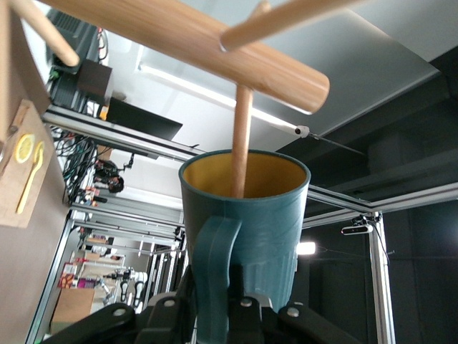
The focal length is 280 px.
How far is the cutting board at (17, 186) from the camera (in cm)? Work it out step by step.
True span ≈ 24.5 cm
Endpoints: (6, 225), (39, 116)
Span in the image = sqrt((39 - 6)^2 + (225 - 116)^2) = 114 px
Depth = focal length * true span / span in the image = 280 * 24.5 / 114 = 60.2 cm
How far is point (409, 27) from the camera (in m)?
2.119
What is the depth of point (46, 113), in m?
0.654
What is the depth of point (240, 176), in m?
0.167
